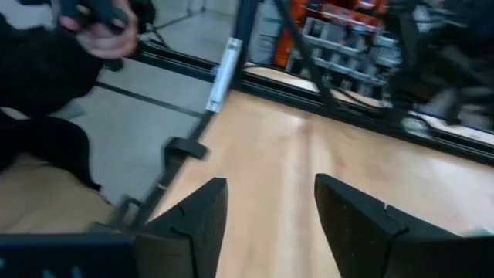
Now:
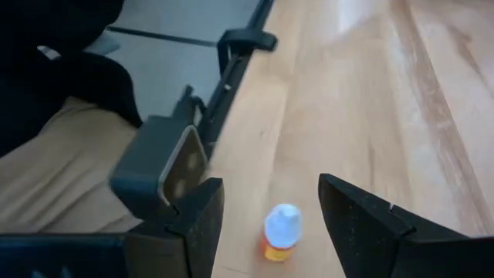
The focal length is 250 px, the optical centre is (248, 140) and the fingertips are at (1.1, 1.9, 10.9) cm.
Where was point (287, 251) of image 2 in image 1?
out of view
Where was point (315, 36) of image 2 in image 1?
[239, 151]
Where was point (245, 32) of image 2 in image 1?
[185, 142]
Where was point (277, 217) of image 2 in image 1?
out of view
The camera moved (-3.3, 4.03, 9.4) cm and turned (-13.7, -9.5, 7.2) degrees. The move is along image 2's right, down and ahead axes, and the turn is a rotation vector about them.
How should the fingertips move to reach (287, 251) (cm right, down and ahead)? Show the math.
Same point in image 1: out of view, so can't triangulate
Depth by eye ≈ 12.3 cm
Right of the camera = (x − centre x) × depth / focal length = (287 − 248) × 12.3 / 250 = 1.9 cm
Down from the camera = (y − centre y) × depth / focal length = (251 − 140) × 12.3 / 250 = 5.5 cm
Offset = (right, down, depth) − fingertips = (1.9, 5.5, 12.3) − (1.1, 1.9, 10.9) = (0.8, 3.6, 1.4) cm
Is that point where the fingertips would close? no
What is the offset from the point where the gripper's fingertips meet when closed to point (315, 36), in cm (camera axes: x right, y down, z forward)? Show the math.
Same point in image 1: (239, 151)
Lens distortion: small
With the camera's turn undone = (239, 151) rotated by (13.7, 9.5, -7.2) degrees = (279, 89)
Shift in y = 89 − 36 = 53 px
Pixels from centre = 89 − 140 = -51 px
Depth = (focal length × move down − pixels from centre × move ahead) / shift = (250 × 4.03 − (-51) × 9.4) / 53 = (1007.5 − (-479.4)) / 53 = 1486.9 / 53 = 28.1 cm
Right of the camera = (x − centre x) × depth / focal length = (315 − 248) × 28.1 / 250 = 7.5 cm
Down from the camera = (y − centre y) × depth / focal length = (36 − 140) × 28.1 / 250 = -11.7 cm
Offset = (right, down, depth) − fingertips = (7.5, -11.7, 28.1) − (1.1, 1.9, 10.9) = (6.4, -13.6, 17.2) cm
Is that point where the fingertips would close? no
